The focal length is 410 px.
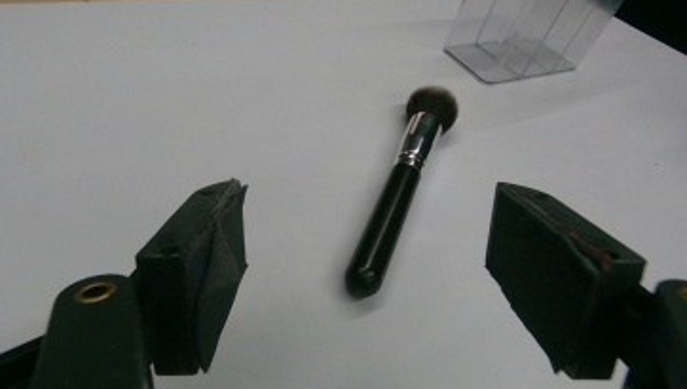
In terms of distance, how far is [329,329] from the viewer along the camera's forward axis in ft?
0.55

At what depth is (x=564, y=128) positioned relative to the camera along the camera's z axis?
32.0 cm

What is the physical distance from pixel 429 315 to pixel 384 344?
0.03m

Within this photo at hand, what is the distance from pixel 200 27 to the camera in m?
0.31

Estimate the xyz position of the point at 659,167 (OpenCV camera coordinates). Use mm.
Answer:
(231, -19, 309)

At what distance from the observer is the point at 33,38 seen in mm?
255

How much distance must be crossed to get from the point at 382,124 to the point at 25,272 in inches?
8.07

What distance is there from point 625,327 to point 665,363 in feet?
0.04

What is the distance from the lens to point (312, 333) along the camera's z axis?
0.543ft

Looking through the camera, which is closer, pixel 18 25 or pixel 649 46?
pixel 18 25

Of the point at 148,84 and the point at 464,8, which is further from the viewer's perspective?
the point at 464,8

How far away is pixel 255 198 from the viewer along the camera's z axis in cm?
20.6

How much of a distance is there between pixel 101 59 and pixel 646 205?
14.35 inches

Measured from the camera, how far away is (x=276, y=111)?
25.9cm

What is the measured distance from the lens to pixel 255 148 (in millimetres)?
231

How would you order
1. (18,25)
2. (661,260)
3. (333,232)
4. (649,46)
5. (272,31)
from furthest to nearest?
(649,46) → (272,31) → (18,25) → (661,260) → (333,232)

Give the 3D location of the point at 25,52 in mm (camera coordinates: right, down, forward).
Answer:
(-196, -88, 244)

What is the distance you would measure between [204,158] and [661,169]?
32.0 cm

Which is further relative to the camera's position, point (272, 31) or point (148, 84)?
point (272, 31)

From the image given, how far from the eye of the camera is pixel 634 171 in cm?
30.0

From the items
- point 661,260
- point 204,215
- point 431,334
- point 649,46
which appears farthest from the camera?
point 649,46

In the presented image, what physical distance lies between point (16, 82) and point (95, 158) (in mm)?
80

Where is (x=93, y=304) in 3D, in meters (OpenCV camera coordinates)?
(-0.039, 0.017, 0.062)
